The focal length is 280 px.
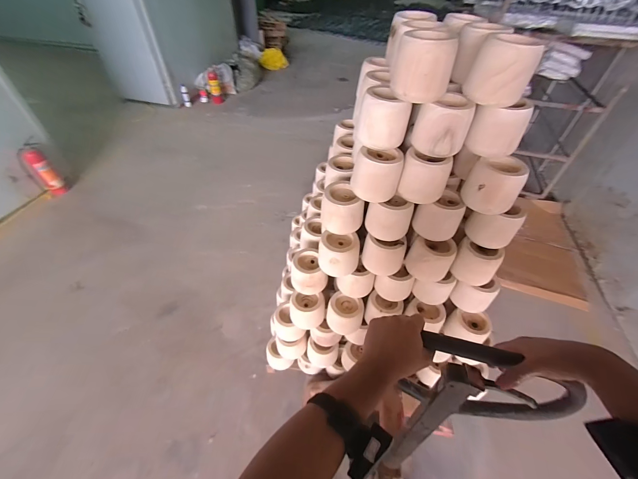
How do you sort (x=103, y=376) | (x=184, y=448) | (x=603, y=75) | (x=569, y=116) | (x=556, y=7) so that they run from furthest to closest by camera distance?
(x=569, y=116) → (x=603, y=75) → (x=556, y=7) → (x=103, y=376) → (x=184, y=448)

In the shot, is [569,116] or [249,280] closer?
[249,280]

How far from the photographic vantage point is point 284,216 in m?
2.076

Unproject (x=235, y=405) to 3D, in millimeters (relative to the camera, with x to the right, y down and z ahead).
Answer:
(-388, 773, 1298)

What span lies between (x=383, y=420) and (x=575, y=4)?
7.241ft

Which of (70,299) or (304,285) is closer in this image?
(304,285)

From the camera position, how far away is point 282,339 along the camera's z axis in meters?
1.132

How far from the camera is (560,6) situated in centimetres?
151.4

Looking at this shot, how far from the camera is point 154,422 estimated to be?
125.1 centimetres

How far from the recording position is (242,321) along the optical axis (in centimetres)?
154.6

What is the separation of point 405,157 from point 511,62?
28.4 cm

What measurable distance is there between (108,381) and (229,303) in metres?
0.649

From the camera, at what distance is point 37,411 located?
4.040 feet

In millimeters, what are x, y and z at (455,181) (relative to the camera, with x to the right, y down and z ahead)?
(458, -194, 931)

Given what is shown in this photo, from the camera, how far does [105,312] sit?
1578mm

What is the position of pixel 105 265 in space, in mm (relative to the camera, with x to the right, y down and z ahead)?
(-1350, 162, 1765)

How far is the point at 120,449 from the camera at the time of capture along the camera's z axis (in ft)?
3.857

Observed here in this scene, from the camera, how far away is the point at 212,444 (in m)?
1.199

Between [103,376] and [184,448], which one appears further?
[103,376]

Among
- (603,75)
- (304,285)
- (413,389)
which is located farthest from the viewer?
(603,75)

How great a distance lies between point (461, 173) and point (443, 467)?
1.113m

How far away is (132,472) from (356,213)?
4.521 ft

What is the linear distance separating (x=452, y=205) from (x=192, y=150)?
2.289 metres
